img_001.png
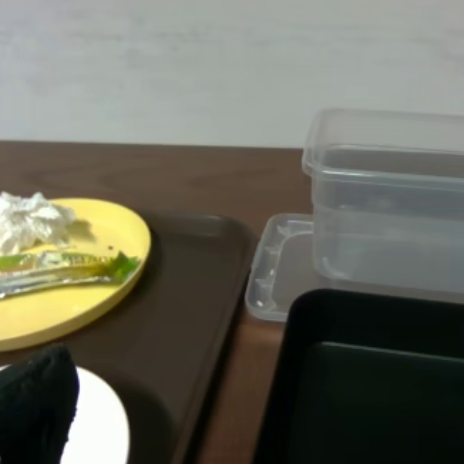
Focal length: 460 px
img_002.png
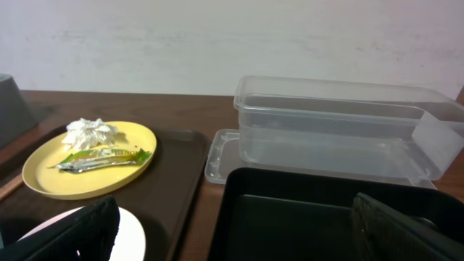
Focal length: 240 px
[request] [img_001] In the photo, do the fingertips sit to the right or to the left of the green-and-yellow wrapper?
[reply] right
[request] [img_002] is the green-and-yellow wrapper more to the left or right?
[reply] left
